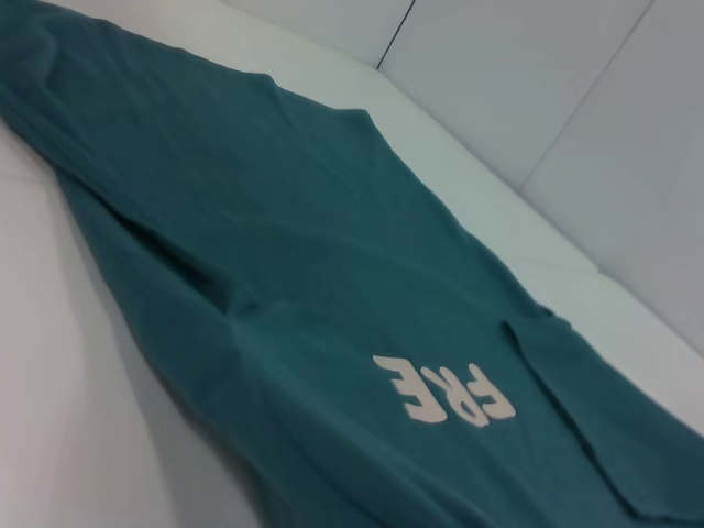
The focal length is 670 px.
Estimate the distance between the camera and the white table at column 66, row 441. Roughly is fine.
about 261 mm
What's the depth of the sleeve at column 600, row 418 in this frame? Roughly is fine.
about 507 mm
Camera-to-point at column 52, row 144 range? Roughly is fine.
about 419 mm
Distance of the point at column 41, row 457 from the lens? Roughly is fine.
about 250 mm
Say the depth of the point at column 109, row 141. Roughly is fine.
about 465 mm
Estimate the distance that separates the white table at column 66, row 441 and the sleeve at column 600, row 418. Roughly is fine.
about 390 mm
